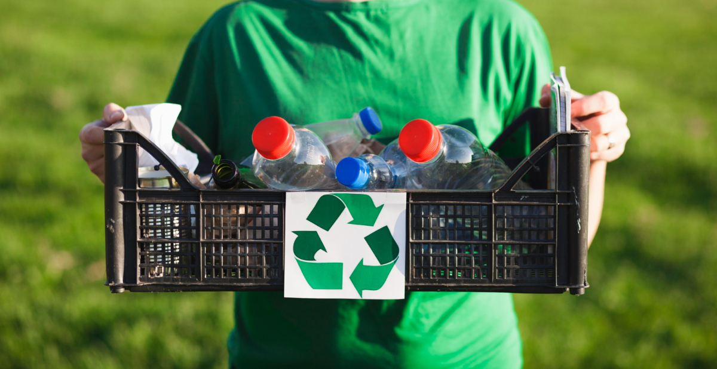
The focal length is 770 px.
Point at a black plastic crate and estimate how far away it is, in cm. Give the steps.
Location: (434, 226)
Edges: (108, 230), (585, 223)
Apparent span = √((585 - 108)² + (230 - 223)²) = 477 px
Real span ≈ 47.5 cm
Distance = focal length · real span / apparent span = 770 · 47.5 / 477 = 76.7 cm
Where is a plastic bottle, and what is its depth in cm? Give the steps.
Location: (449, 157)
Edges: (398, 139), (506, 178)
Apparent span = √((506 - 398)² + (178 - 139)²) = 115 px
Real span ≈ 12.6 cm
Distance = focal length · real span / apparent span = 770 · 12.6 / 115 = 84.4 cm
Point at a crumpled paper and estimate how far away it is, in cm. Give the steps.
Location: (161, 133)
Edges: (139, 105), (190, 172)
Apparent span = √((190 - 139)² + (172 - 105)²) = 84 px
Real span ≈ 9.0 cm
Distance = focal length · real span / apparent span = 770 · 9.0 / 84 = 82.5 cm
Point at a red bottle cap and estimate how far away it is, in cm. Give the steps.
Location: (273, 137)
Edges: (261, 120), (285, 155)
Apparent span = √((285 - 261)² + (155 - 120)²) = 42 px
Real span ≈ 4.2 cm
Distance = focal length · real span / apparent span = 770 · 4.2 / 42 = 77.0 cm
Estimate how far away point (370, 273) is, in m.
0.77
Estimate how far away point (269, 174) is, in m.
0.84
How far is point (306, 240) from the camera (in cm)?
76.6
